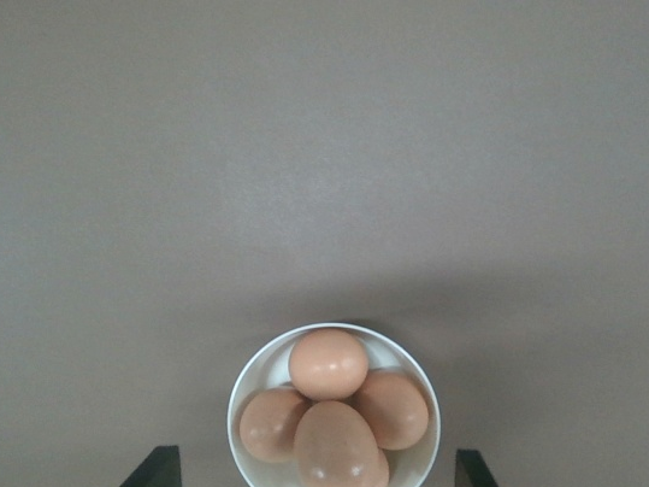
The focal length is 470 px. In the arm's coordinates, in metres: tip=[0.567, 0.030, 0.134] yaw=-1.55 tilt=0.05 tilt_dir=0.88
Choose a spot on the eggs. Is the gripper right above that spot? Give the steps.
Eggs: pixel (329, 362)
Where the gripper would land: (338, 386)
Offset right in the image ≈ -0.005 m
Offset up in the image ≈ 0.013 m
Image right, in the arm's axes = (cos(yaw), sin(yaw)) = (cos(-1.55), sin(-1.55)) = (0.021, -1.000)
Image up, in the arm's axes = (-sin(yaw), cos(yaw)) = (1.000, 0.021)
Move = offset right × image right + offset up × image up = -0.005 × (0.021, -1.000) + 0.013 × (1.000, 0.021) = (0.013, 0.005) m
Goal = tip + move = (0.567, 0.030) + (0.013, 0.005) = (0.580, 0.035) m
Distance to move = √(0.013² + 0.005²) = 0.014 m
Lined up (within 0.02 m)? 0.014 < 0.02, so yes
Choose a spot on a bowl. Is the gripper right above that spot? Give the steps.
Bowl: pixel (245, 463)
Where the gripper would land: (338, 386)
Offset right in the image ≈ -0.054 m
Offset up in the image ≈ -0.047 m
Image right, in the arm's axes = (cos(yaw), sin(yaw)) = (cos(-1.55), sin(-1.55)) = (0.021, -1.000)
Image up, in the arm's axes = (-sin(yaw), cos(yaw)) = (1.000, 0.021)
Move = offset right × image right + offset up × image up = -0.054 × (0.021, -1.000) + (-0.047) × (1.000, 0.021) = (-0.048, 0.053) m
Goal = tip + move = (0.567, 0.030) + (-0.048, 0.053) = (0.519, 0.083) m
Distance to move = √((-0.048)² + 0.053²) = 0.072 m
Lined up (within 0.02 m)? 0.072 ≥ 0.02, so no
